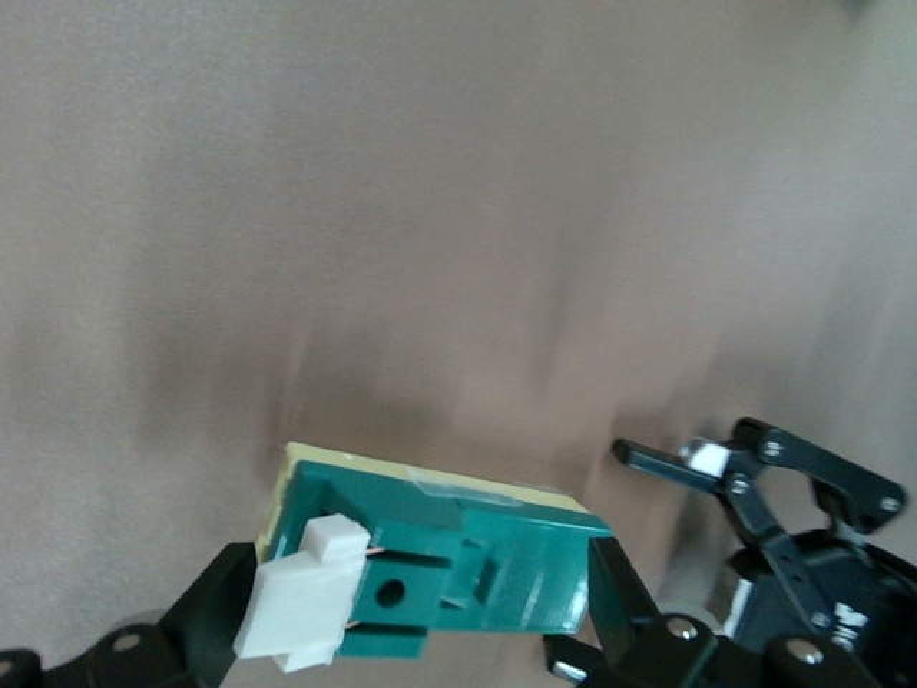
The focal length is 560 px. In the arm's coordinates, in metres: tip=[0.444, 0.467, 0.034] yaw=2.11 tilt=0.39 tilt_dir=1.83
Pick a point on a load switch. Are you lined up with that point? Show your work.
Load switch: at (473, 568)
Where the gripper would land: (425, 548)
Error right in the image ≈ 0.019 m
Error up in the image ≈ -0.016 m
Image right, in the arm's axes = (cos(yaw), sin(yaw)) = (cos(2.11), sin(2.11)) = (-0.513, 0.858)
Image up, in the arm's axes = (-sin(yaw), cos(yaw)) = (-0.858, -0.513)
Move = error right * image right + error up * image up = 0.019 * (-0.513, 0.858) + (-0.016) * (-0.858, -0.513) = (0.004, 0.025) m
Target = tip + move = (0.444, 0.467) + (0.004, 0.025) = (0.448, 0.492) m
Distance to move = sqrt(0.004^2 + 0.025^2) = 0.025 m
Lined up (within 0.02 m)? 0.025 >= 0.02, so no
